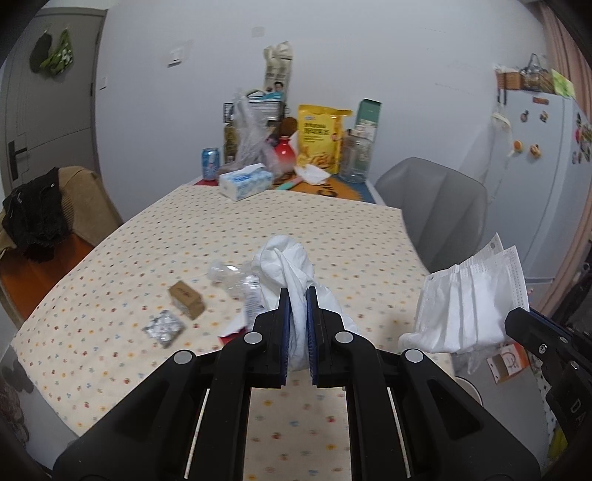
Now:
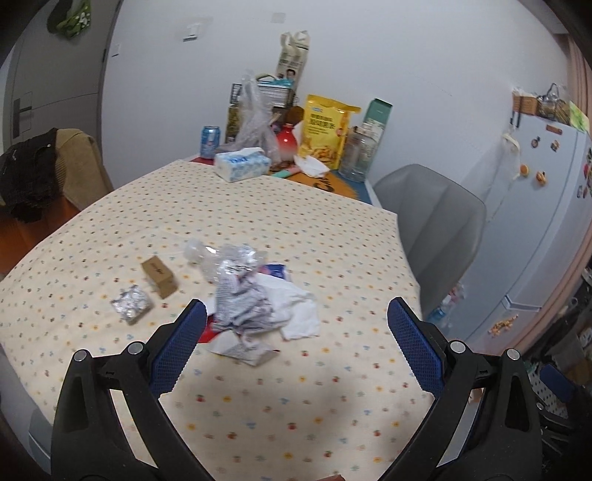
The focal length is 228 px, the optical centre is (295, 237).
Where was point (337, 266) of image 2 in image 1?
[352, 267]
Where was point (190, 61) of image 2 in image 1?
[178, 85]
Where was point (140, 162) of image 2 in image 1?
[143, 190]
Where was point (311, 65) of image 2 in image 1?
[297, 75]
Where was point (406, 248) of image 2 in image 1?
[414, 241]
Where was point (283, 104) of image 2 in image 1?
[276, 117]
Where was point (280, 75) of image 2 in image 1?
[269, 88]
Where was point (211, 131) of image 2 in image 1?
[210, 153]
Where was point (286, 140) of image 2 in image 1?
[284, 152]
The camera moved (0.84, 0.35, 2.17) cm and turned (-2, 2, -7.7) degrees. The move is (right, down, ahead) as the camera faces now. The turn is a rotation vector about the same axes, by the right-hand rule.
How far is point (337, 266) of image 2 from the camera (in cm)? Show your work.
In image 1: (352, 267)
Lens distortion: small
Without the rotation = (352, 267) rotated by (2, -2, 7.7) degrees = (339, 265)
Shift in x = 339 - 337 = 2 px, too small to triangulate
Depth by eye: about 38.1 cm
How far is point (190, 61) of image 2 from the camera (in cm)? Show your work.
In image 1: (178, 85)
Lens distortion: too large to triangulate
Depth by eye: about 86.0 cm
